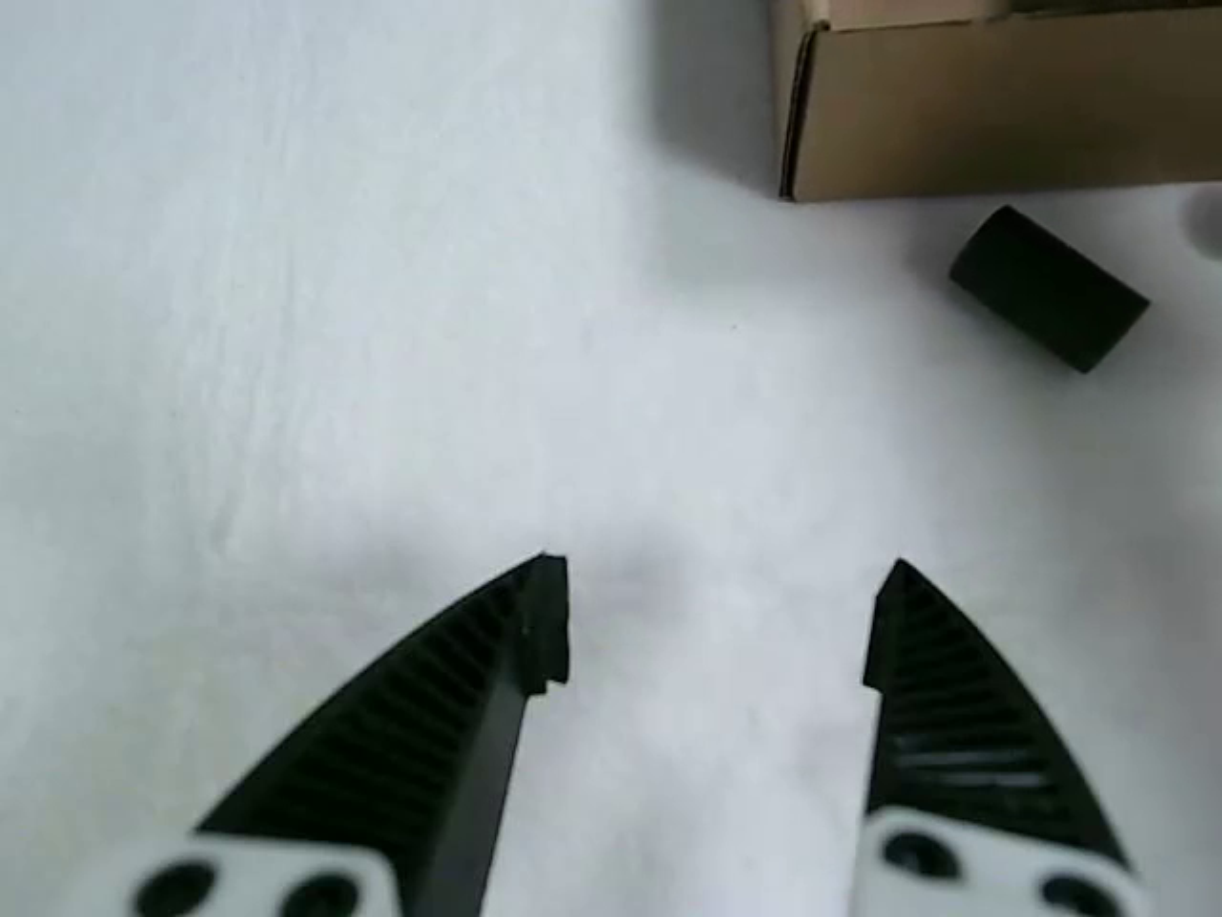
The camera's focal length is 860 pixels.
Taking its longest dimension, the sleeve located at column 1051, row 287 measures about 4 centimeters.
